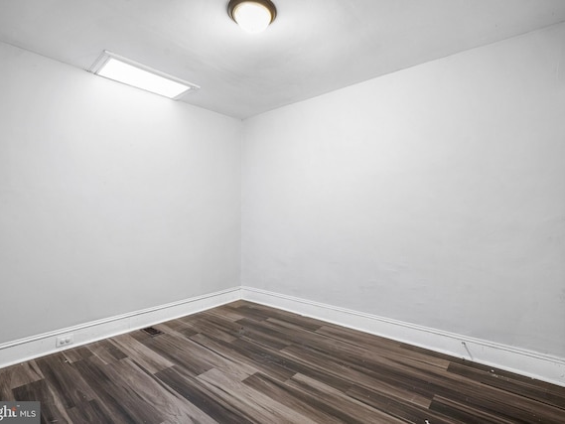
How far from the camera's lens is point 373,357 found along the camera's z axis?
8.57 ft

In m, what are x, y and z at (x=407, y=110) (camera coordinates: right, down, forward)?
(1.25, -1.01, 2.93)

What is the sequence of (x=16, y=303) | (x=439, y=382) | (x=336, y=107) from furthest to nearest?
(x=336, y=107), (x=16, y=303), (x=439, y=382)

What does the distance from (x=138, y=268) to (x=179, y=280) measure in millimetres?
541

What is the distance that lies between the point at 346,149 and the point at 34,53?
3091mm

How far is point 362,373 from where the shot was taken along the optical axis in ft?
7.73

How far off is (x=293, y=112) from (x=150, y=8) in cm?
209

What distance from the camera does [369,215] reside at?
3.18 meters

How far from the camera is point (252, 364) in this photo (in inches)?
99.1

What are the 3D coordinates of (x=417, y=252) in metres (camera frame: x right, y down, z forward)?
(1.32, 0.40, 2.86)

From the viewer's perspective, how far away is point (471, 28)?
2288 millimetres

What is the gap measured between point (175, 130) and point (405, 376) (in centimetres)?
355

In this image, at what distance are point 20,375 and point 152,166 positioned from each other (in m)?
2.21

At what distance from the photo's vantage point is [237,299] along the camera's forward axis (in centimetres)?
444

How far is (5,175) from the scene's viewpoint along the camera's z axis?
256 cm

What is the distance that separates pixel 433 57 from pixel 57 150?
3603 mm

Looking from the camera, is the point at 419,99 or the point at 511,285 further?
the point at 419,99

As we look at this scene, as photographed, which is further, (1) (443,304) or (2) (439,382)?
(1) (443,304)

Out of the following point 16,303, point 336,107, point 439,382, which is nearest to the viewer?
point 439,382

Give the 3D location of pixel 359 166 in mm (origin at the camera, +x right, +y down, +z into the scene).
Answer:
(861, -506, 3270)

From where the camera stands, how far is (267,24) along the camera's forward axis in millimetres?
2150

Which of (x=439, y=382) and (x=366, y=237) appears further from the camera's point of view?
(x=366, y=237)

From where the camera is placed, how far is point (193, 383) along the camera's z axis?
7.36ft
